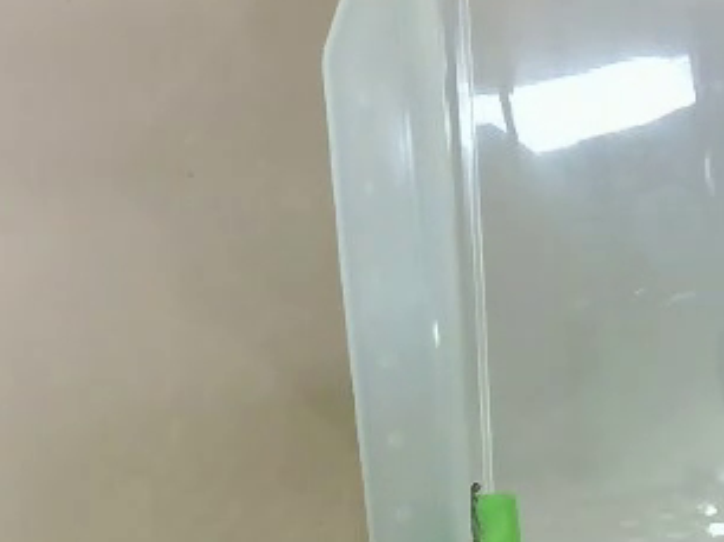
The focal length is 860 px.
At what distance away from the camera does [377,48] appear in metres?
0.091

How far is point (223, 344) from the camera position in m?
0.212

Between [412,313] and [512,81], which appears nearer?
[412,313]

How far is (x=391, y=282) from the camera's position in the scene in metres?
0.097

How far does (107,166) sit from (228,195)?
3.2 centimetres

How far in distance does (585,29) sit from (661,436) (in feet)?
0.314

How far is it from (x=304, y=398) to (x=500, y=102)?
0.088 m

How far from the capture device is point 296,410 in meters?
0.214

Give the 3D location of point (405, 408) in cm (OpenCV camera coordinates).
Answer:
(0.5, 1.6, 9.9)

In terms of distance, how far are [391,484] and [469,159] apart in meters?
0.096

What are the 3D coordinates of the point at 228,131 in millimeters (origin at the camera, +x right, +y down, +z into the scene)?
(-31, -32, 197)

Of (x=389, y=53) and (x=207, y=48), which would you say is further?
(x=207, y=48)

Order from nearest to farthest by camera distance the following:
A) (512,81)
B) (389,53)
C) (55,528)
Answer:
(389,53) < (512,81) < (55,528)

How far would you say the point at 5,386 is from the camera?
226 mm

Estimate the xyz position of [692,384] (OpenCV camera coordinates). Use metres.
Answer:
(0.077, 0.027, 0.190)

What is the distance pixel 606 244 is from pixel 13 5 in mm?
154

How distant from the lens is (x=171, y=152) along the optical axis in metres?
0.201

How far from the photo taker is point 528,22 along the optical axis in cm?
17.1

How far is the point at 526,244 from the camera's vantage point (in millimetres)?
183

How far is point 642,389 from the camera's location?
19.0cm

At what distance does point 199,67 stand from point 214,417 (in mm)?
88

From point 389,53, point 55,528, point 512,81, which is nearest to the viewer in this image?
point 389,53
